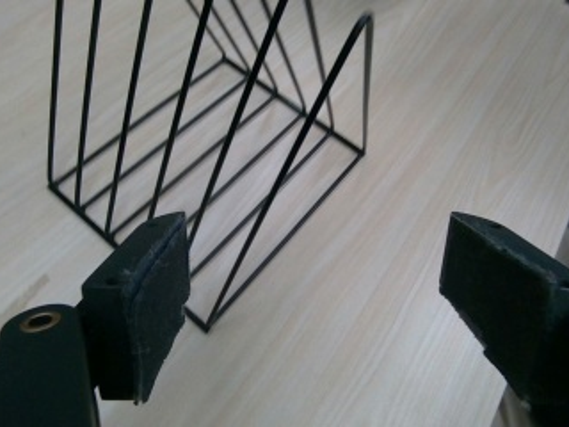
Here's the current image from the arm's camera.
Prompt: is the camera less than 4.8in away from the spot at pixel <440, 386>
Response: Nope.

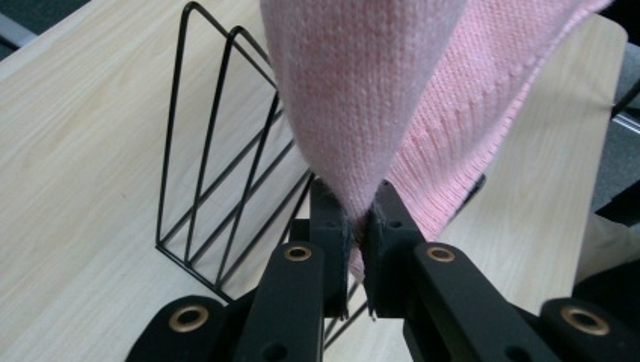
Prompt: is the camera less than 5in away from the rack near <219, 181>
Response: Nope.

